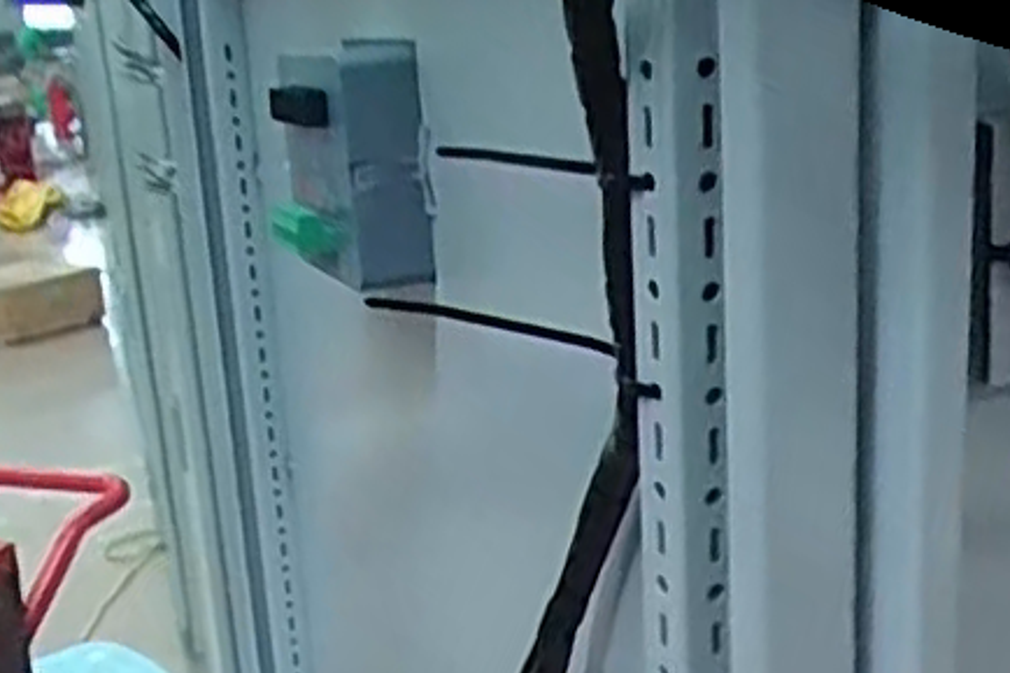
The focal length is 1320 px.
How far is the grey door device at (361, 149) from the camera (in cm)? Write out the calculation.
Edge pixels: (347, 40), (369, 291)
Actual span ≈ 10.3 cm
Span in the image = √((369 − 347)² + (291 − 40)²) = 252 px
Distance = focal length × actual span ÷ span in the image = 1320 × 10.3 ÷ 252 = 54.0 cm
